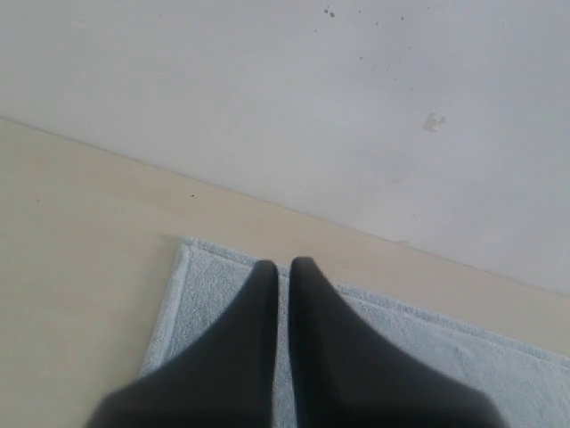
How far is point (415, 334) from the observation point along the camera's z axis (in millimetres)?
610

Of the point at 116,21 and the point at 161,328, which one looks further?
the point at 116,21

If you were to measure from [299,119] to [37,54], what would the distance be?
1.245ft

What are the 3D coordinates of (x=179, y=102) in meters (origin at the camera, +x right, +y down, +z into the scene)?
(-0.155, -0.136, 0.655)

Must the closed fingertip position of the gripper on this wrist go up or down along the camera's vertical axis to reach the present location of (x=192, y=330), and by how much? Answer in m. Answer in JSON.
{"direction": "down", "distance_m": 0.119}

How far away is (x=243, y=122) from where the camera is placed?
669mm

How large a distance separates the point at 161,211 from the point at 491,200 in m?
0.531

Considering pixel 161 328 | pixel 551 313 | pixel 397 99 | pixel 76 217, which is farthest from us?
pixel 551 313

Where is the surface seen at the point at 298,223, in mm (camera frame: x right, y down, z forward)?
(26, 49, 736)

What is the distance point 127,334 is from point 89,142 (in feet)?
1.178

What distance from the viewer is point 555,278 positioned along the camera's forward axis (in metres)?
0.829

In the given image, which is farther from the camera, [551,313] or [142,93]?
[551,313]

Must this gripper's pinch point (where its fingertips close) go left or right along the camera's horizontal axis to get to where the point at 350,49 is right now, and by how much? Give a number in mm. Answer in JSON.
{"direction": "right", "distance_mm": 90}

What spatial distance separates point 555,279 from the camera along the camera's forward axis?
831 mm

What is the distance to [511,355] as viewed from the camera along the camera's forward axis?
2.130 ft

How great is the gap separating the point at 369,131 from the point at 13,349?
521mm

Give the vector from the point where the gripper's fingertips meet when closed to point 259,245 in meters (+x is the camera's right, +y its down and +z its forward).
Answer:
(-0.037, 0.045, 0.531)

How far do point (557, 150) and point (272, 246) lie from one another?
1.511 ft

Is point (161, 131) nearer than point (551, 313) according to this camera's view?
Yes

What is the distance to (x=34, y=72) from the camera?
2.086 ft

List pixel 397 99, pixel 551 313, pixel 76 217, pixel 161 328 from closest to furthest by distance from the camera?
1. pixel 161 328
2. pixel 76 217
3. pixel 397 99
4. pixel 551 313

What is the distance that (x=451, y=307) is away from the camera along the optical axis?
0.694m

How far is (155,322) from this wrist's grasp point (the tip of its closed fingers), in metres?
0.407

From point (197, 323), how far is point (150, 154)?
318 mm

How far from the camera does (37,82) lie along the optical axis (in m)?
0.644

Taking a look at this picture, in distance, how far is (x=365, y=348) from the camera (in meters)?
0.072

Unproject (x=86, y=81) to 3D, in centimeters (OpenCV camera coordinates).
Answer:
(-28.4, -16.3, 64.0)
